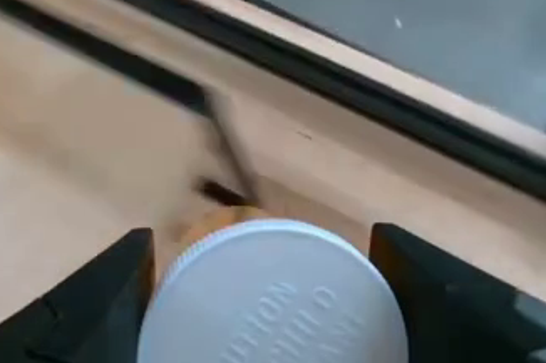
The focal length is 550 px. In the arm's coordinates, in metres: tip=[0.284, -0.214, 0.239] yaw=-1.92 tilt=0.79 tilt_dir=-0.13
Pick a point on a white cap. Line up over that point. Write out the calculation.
White cap: at (272, 342)
Where the gripper would land: (267, 247)
Error right in the picture ≈ 0.003 m
Error up in the picture ≈ -0.019 m
Picture right, in the arm's axes = (cos(yaw), sin(yaw)) = (cos(-1.92), sin(-1.92)) = (-0.342, -0.940)
Picture up, in the arm's axes = (-sin(yaw), cos(yaw)) = (0.940, -0.342)
Move = error right × picture right + error up × picture up = 0.003 × (-0.342, -0.940) + (-0.019) × (0.940, -0.342) = (-0.019, 0.004) m
Goal = tip + move = (0.284, -0.214) + (-0.019, 0.004) = (0.265, -0.210) m
Length of the move = √((-0.019)² + 0.004²) = 0.019 m
Lined up before the move (within 0.02 m)? 0.019 < 0.02, so yes
